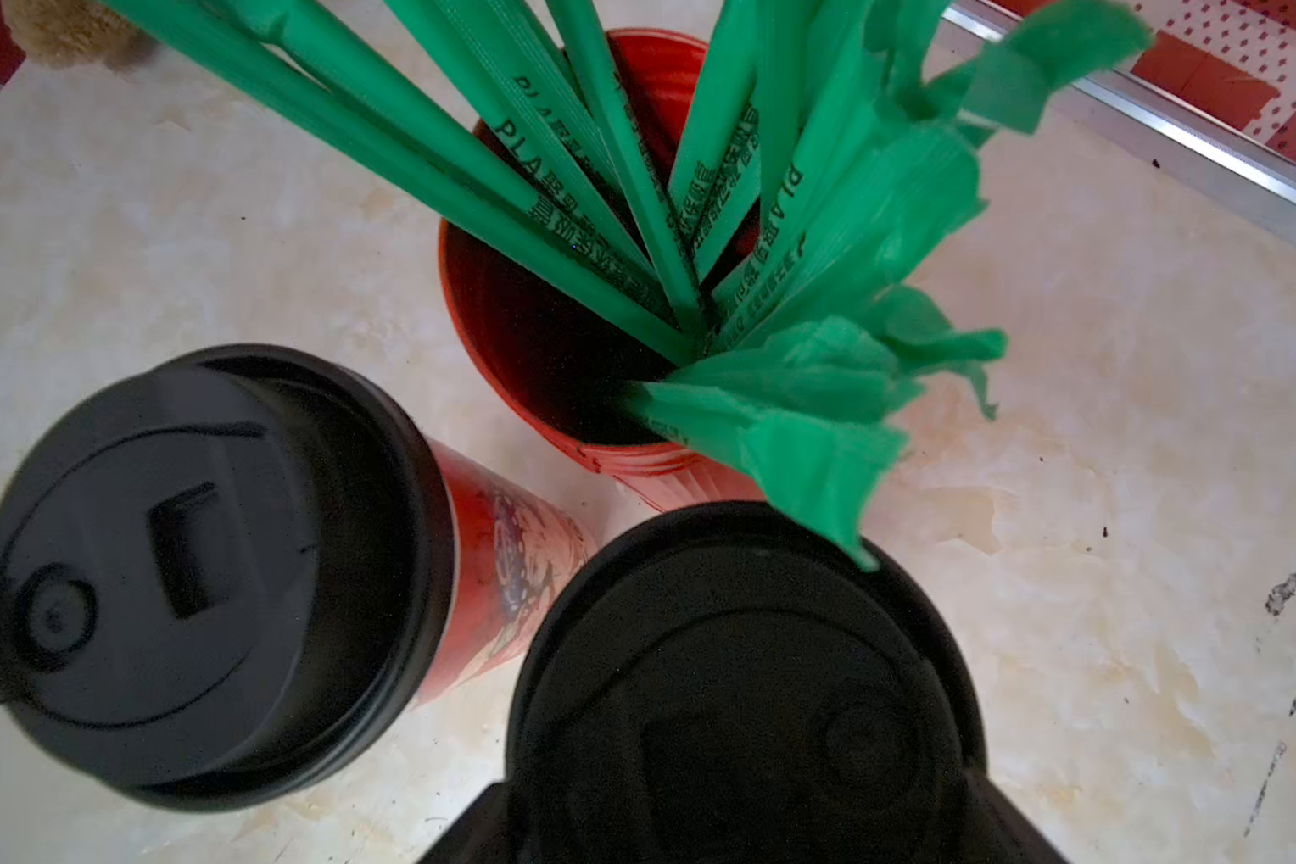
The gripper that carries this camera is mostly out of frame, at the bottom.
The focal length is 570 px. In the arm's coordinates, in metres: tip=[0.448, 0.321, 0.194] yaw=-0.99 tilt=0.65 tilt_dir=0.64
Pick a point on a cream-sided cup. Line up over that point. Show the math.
Cream-sided cup: pixel (741, 744)
Where the gripper would land: (727, 821)
Gap right in the picture ≈ 0.002 m
Gap up in the picture ≈ 0.013 m
Picture right, in the arm's axes = (cos(yaw), sin(yaw)) = (cos(-0.99), sin(-0.99)) = (0.549, -0.836)
Picture up, in the arm's axes = (-sin(yaw), cos(yaw)) = (0.836, 0.549)
Move = gap right * picture right + gap up * picture up = 0.002 * (0.549, -0.836) + 0.013 * (0.836, 0.549) = (0.012, 0.005) m
Goal = tip + move = (0.448, 0.321) + (0.012, 0.005) = (0.460, 0.326) m
Length of the move = sqrt(0.012^2 + 0.005^2) = 0.013 m
Lined up before the move (within 0.02 m)? 0.013 < 0.02, so yes
